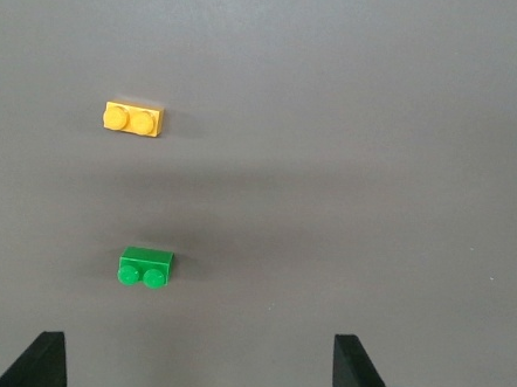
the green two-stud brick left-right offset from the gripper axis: Left by 3.8 inches
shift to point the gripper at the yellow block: Left by 4.1 inches, up by 3.6 inches
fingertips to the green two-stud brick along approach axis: 15.8 inches
